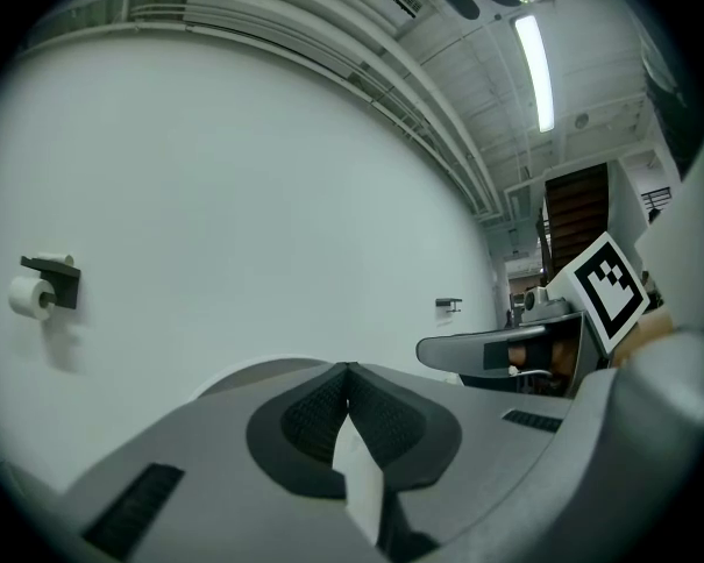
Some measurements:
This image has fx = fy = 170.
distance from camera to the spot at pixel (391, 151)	110.8 centimeters
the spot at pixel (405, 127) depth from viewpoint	116.3 centimeters
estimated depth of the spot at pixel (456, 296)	140.4 centimeters
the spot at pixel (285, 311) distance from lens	49.4 centimeters
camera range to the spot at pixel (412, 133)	121.4 centimeters
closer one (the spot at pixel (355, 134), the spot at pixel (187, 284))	the spot at pixel (187, 284)
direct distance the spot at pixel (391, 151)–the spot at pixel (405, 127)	37.7 centimeters
